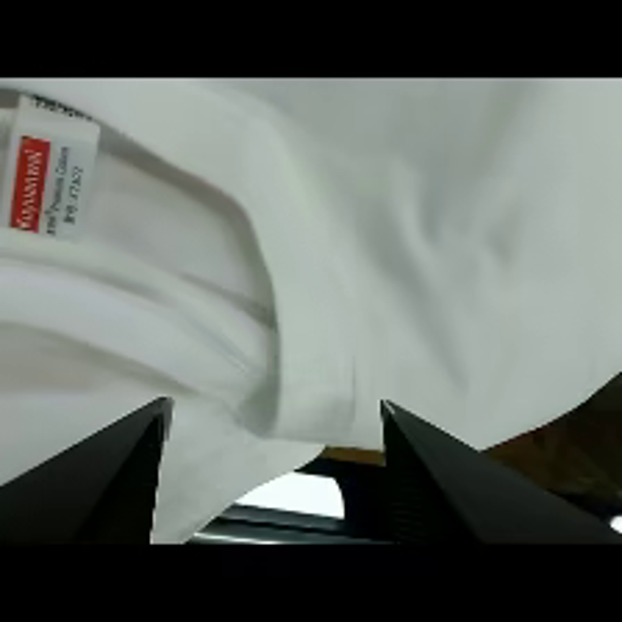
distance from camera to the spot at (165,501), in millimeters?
Looks like 277 millimeters.
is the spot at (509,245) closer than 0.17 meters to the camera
No
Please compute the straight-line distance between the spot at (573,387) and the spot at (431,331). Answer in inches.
Estimated: 2.9 inches.
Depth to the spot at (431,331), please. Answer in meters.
Depth: 0.284 meters.
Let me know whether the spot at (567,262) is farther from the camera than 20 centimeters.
Yes
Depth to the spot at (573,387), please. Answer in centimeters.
That's 29.7 centimeters.
